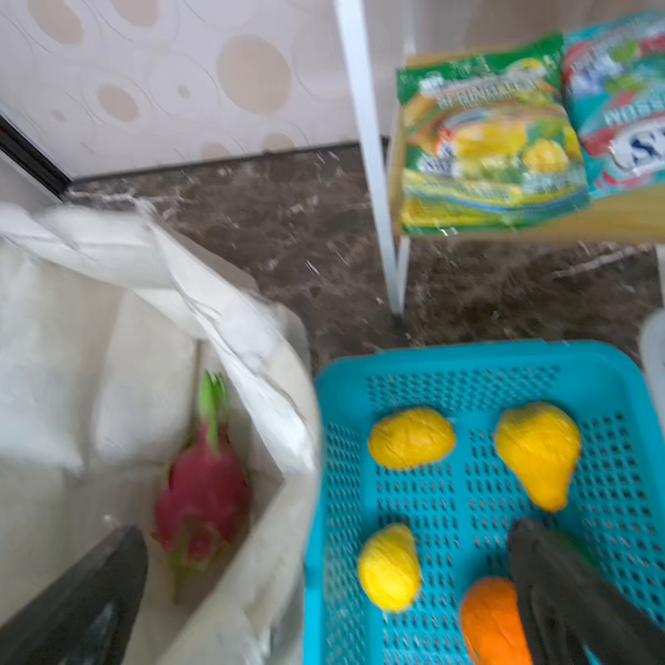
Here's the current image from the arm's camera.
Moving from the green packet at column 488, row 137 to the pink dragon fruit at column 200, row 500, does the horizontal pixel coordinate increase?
no
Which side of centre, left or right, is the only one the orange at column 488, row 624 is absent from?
left
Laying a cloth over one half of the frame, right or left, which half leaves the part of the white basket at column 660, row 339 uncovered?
left
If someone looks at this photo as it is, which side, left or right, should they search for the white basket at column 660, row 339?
right
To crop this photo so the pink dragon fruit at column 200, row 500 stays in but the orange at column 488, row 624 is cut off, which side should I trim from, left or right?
right
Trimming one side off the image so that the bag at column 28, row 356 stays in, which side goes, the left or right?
right
